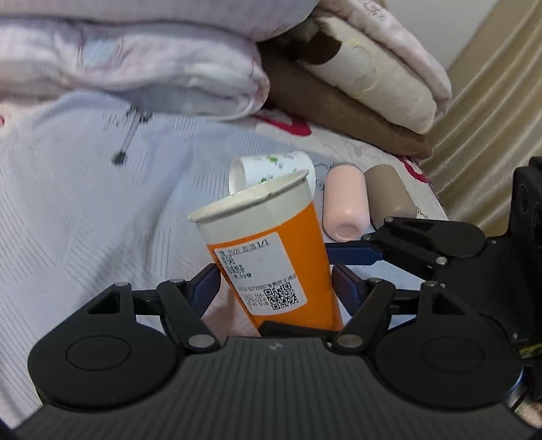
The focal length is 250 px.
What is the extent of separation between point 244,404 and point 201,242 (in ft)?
0.653

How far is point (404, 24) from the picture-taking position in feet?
2.548

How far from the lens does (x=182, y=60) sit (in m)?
0.281

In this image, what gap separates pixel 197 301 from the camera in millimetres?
102

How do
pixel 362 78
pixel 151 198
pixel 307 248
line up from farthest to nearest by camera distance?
pixel 362 78 > pixel 151 198 > pixel 307 248

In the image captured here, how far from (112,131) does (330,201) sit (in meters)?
0.287

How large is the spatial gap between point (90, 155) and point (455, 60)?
158.7cm

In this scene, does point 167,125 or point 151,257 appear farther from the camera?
point 167,125

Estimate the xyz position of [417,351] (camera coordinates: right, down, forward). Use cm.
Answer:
(3.8, 3.8, 5.1)

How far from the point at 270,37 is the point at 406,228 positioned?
0.362 m

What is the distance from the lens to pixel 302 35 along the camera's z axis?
43.1 centimetres

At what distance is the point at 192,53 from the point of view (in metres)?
0.282

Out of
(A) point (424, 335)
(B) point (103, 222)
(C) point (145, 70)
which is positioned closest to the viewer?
(A) point (424, 335)

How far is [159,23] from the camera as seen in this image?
0.827 ft

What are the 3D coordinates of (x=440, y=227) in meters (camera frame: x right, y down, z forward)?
(0.125, 0.014, 0.160)

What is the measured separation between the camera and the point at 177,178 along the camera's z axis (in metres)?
0.262

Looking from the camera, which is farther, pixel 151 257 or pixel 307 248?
pixel 151 257

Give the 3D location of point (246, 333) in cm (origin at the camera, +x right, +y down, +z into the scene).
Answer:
(-2.4, 10.6, 19.4)

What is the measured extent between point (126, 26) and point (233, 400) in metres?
0.402

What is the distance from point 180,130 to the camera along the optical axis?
0.307m

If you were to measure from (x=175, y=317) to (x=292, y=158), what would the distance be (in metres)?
0.230

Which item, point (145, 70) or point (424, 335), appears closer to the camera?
point (424, 335)

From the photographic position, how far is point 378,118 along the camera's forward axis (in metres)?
0.614
